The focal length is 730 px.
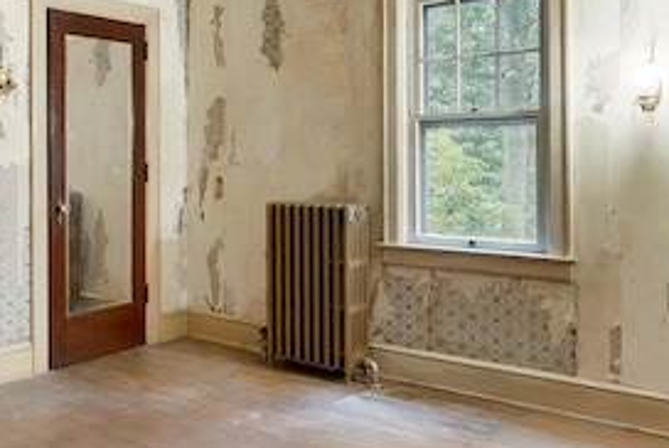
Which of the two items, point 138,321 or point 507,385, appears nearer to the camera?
point 507,385

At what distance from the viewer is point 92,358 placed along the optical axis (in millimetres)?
4734

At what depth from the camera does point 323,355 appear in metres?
4.62

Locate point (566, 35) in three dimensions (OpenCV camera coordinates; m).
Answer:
(1.14, -0.97, 3.96)

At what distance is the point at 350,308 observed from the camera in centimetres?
453

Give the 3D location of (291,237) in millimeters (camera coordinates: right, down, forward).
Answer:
(-304, 77, 4708)

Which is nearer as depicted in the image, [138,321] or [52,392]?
[52,392]

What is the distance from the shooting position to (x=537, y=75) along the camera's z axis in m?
4.16

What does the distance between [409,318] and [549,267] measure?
0.88 metres

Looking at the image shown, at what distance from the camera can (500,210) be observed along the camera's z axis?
4.35 meters

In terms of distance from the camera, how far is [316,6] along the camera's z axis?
4756mm

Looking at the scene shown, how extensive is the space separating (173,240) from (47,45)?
1745 millimetres

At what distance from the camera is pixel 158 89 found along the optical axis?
5.14m

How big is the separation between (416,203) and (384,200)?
186 millimetres

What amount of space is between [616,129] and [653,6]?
0.60 m

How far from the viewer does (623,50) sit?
385 centimetres

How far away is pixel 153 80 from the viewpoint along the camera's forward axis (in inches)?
201

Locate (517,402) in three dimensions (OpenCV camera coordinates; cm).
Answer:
(92, 93, 427)

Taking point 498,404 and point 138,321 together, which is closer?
point 498,404

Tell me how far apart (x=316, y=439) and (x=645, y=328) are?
167 cm

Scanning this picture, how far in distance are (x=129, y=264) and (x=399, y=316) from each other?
189cm
